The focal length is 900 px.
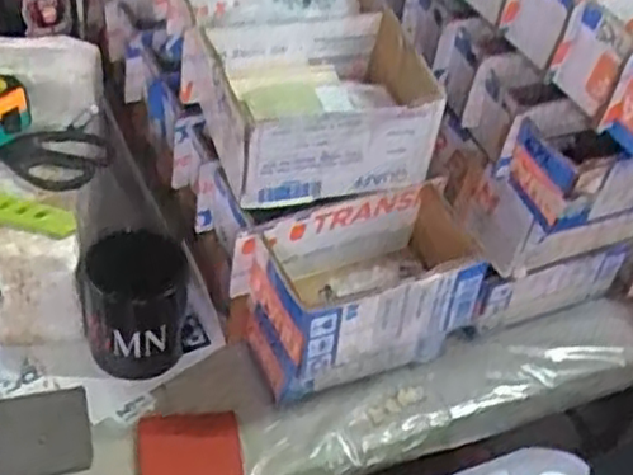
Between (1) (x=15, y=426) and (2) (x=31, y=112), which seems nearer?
(1) (x=15, y=426)

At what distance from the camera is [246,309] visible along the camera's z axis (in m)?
0.735

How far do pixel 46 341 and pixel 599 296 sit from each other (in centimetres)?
50.2

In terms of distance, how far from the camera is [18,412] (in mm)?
717

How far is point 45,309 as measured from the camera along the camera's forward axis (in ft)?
2.407

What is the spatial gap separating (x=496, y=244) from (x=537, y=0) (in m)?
0.198

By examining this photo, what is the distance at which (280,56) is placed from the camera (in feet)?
2.471

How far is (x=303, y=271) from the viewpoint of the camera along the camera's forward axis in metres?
0.725

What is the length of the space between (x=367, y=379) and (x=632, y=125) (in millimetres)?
295

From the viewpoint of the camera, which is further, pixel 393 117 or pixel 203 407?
pixel 203 407

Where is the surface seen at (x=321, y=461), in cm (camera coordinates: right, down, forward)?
(0.4, 17.6, 71.0)

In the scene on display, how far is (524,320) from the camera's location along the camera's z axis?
0.827m

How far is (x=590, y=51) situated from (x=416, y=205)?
0.587ft

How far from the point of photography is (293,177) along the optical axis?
66.9 cm

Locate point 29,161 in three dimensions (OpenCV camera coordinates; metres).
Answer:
(-0.239, -0.063, 0.746)

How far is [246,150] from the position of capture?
0.637 m

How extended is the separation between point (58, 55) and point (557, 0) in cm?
41.4

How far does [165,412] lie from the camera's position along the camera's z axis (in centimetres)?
72.6

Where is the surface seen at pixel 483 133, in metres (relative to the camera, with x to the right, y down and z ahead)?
(0.137, -0.085, 0.751)

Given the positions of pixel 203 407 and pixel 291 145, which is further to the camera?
pixel 203 407

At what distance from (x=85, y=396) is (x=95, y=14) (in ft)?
1.457
